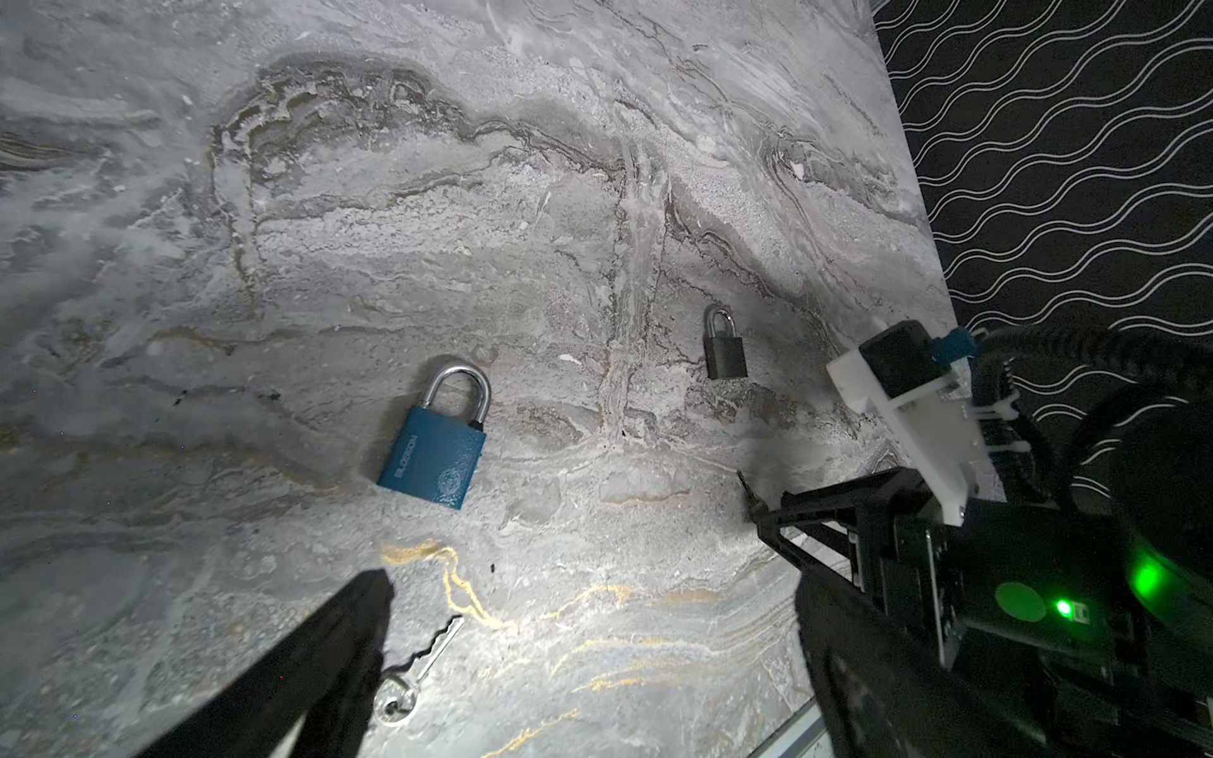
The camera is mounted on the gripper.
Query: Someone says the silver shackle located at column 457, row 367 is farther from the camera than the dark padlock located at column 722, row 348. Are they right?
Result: No.
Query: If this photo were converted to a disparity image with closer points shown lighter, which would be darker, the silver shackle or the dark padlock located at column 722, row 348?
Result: The dark padlock.
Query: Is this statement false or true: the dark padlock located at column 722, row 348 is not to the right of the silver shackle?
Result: False.
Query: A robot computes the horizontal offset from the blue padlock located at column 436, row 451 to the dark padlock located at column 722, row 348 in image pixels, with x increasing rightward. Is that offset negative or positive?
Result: Positive.
